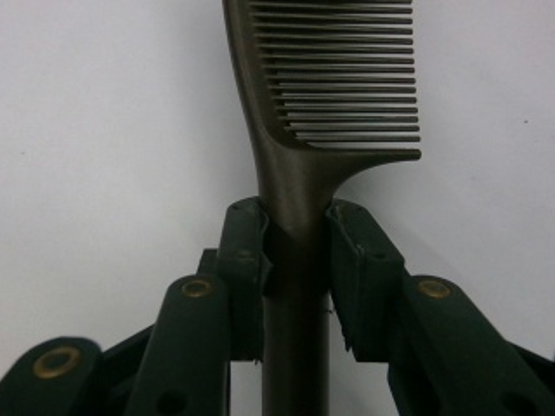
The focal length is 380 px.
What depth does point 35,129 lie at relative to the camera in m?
0.131

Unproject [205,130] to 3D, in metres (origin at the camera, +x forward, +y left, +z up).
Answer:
(0.134, 0.026, 0.028)

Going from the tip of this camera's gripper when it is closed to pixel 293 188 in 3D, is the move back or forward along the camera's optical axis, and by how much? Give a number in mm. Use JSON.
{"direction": "back", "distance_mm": 21}

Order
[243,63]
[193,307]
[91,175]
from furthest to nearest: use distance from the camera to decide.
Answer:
1. [91,175]
2. [243,63]
3. [193,307]

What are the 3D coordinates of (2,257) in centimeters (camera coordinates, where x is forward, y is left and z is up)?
(12.6, 9.6, -1.7)

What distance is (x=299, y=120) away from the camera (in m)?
0.091

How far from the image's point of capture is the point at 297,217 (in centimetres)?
9.2

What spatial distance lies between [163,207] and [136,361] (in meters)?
0.073

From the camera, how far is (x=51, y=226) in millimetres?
128

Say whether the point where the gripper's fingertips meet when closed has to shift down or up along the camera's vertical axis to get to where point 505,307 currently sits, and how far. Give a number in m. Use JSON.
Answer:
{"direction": "down", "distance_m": 0.028}

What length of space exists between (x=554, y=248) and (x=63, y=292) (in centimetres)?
17.2

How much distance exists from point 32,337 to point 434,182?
0.149 m

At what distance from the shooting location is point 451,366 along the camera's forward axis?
0.051 metres

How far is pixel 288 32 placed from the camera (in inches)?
3.49

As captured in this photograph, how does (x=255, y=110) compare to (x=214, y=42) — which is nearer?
(x=255, y=110)

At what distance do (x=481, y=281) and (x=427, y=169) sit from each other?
4.3 cm

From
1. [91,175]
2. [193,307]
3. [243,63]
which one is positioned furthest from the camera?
[91,175]

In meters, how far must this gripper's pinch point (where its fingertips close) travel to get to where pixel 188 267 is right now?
0.041

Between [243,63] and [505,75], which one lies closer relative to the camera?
[243,63]

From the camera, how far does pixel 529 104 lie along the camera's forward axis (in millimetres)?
140

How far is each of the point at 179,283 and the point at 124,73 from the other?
0.097m

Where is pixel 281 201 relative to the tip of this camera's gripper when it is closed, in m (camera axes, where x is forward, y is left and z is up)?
(-0.021, 0.003, 0.008)

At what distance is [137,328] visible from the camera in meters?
0.126

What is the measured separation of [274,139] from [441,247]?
0.257ft

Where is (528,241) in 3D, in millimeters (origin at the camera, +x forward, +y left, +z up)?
(135, -88, -12)

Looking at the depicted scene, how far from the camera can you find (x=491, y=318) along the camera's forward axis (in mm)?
132
